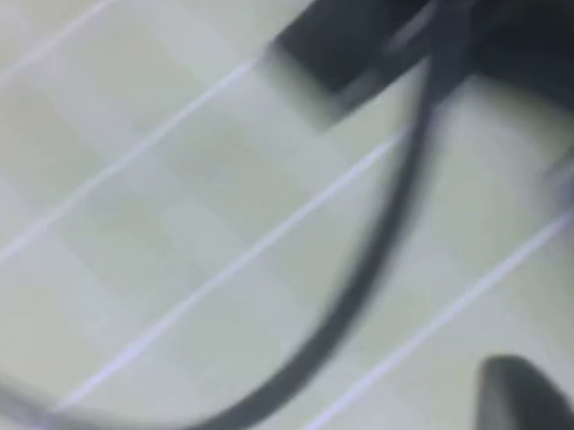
the spot at pixel (434,119) depth (from camera)	27.9 centimeters
the spot at pixel (85,179) camera depth	28.1 centimeters
the spot at pixel (30,312) depth estimate	26.7 centimeters
estimated depth of the spot at pixel (205,412)	25.2 centimeters
depth reading for the spot at pixel (91,278)	27.0 centimeters
the spot at pixel (230,159) depth from viewpoint	28.0 centimeters
viewer distance to the spot at pixel (549,58)	20.9 centimeters
